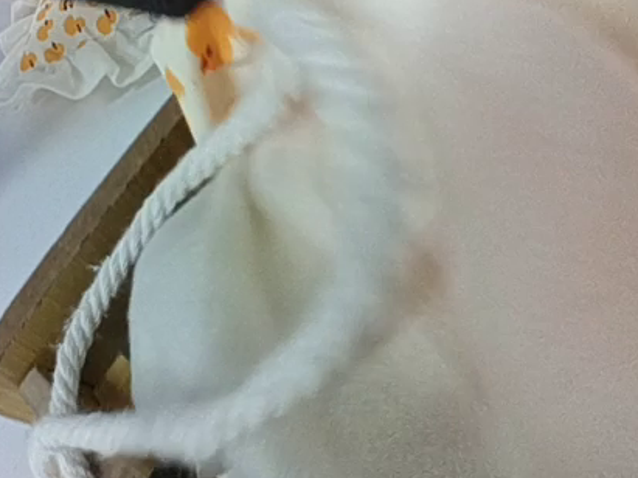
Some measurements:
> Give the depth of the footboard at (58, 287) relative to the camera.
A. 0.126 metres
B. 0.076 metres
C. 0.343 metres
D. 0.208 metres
A.
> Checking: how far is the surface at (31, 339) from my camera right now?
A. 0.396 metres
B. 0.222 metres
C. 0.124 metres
C.
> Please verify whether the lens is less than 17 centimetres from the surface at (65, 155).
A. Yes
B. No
B.
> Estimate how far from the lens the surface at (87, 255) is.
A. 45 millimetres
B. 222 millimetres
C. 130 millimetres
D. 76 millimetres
C.
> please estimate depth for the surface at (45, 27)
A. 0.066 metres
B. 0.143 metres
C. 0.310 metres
C.
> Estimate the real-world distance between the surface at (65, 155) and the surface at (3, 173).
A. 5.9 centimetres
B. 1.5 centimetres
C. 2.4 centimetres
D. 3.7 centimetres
A.
